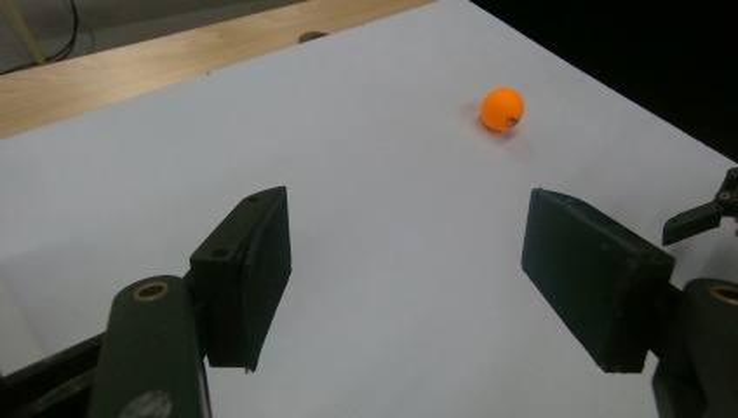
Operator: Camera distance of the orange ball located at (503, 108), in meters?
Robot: approximately 0.35 m
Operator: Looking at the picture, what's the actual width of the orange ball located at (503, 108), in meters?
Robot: approximately 0.04 m
